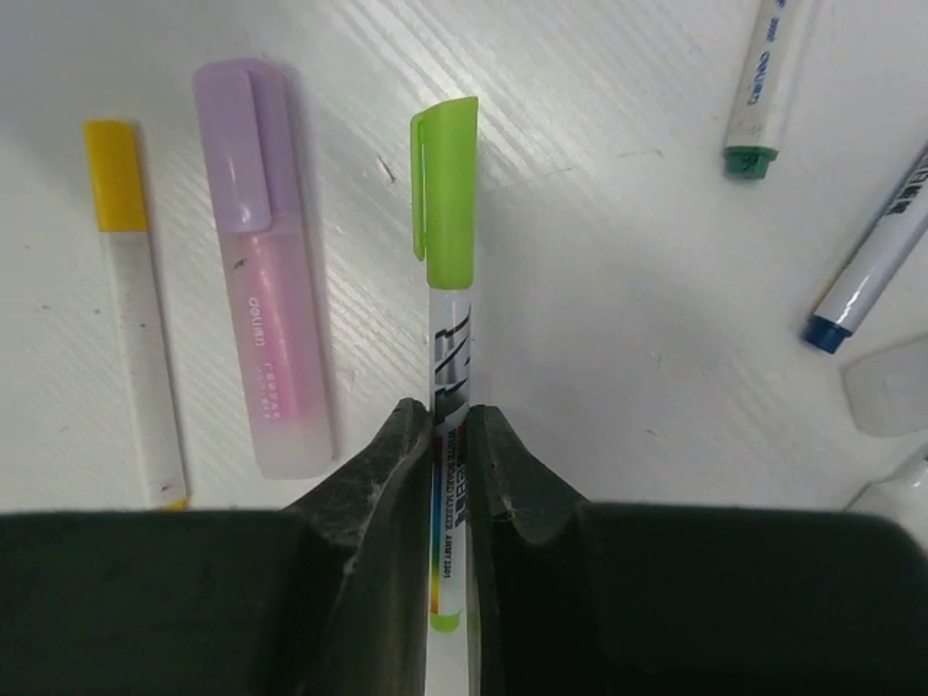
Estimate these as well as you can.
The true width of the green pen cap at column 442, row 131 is 15 mm.
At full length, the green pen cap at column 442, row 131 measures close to 40 mm.
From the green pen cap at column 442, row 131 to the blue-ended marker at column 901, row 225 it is 120 mm.
